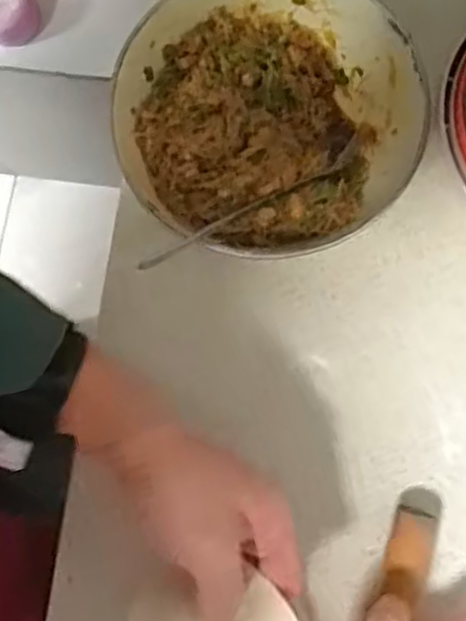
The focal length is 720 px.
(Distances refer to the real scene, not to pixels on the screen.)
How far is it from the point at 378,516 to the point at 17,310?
10.86 inches

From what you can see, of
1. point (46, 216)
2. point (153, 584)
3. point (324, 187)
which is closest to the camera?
point (153, 584)

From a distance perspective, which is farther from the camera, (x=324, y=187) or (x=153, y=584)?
(x=324, y=187)

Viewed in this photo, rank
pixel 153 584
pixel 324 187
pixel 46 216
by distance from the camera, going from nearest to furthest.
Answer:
pixel 153 584, pixel 324 187, pixel 46 216

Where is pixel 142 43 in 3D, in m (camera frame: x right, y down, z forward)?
(-0.061, -0.179, 0.464)

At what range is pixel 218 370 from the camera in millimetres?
517

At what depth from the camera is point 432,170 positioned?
523 millimetres

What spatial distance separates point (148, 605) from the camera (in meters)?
0.43

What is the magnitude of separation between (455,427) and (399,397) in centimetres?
4.1

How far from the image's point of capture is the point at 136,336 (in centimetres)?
51.5

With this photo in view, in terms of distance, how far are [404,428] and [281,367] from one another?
0.301 ft

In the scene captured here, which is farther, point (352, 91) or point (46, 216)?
point (46, 216)

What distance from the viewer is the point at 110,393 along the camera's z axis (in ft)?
1.27

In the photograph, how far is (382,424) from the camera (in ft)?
1.68

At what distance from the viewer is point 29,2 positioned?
1.966 ft

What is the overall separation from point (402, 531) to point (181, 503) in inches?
6.56

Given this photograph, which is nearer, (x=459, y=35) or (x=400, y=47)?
(x=400, y=47)

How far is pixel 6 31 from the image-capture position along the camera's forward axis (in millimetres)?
597

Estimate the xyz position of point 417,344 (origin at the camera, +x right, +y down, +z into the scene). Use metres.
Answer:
(0.129, 0.021, 0.517)

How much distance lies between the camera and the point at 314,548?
1.669 ft

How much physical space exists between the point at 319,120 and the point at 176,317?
0.17 meters

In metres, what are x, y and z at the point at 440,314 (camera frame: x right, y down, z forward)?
(0.146, 0.001, 0.516)

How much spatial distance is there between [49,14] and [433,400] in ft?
1.50
